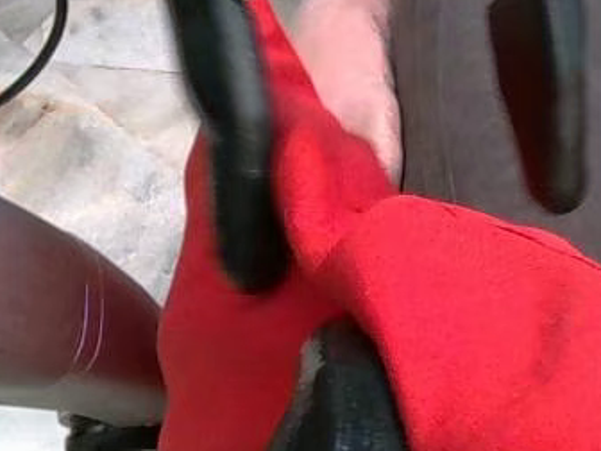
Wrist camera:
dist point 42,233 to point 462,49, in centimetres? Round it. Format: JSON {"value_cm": 47}
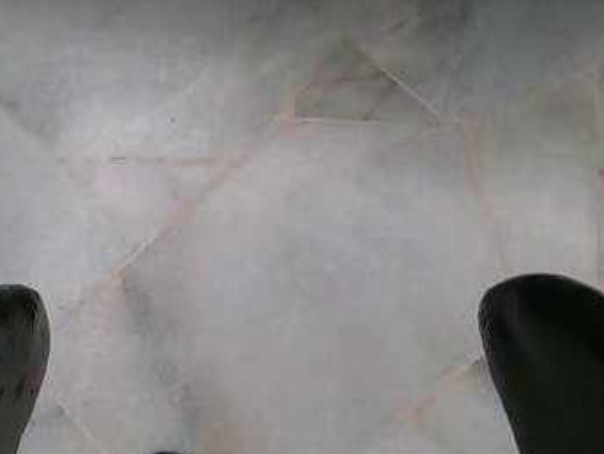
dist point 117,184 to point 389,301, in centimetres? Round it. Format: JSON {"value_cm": 28}
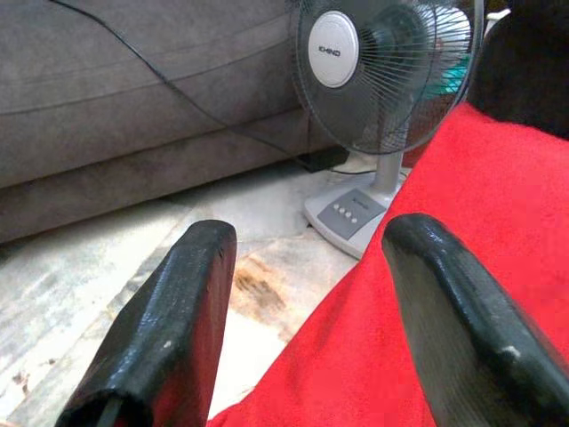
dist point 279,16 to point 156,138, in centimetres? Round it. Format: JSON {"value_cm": 32}
